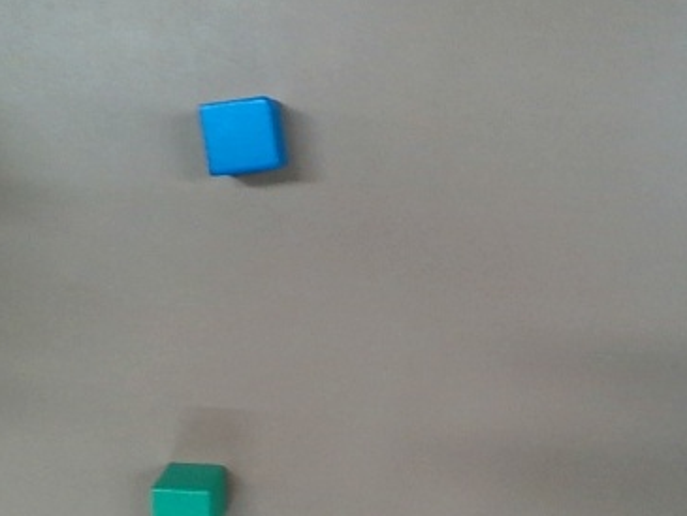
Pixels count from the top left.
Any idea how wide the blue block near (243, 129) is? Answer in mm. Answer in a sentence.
The blue block near (243, 129) is roughly 55 millimetres across.
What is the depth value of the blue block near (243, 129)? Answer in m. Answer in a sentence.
The distance between the lens and the blue block near (243, 129) is 0.505 metres.
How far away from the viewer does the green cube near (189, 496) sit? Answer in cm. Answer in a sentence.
The green cube near (189, 496) has a depth from the camera of 59.2 centimetres.
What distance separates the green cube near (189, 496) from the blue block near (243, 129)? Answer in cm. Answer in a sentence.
The vector from the green cube near (189, 496) to the blue block near (243, 129) has a length of 29.2 centimetres.
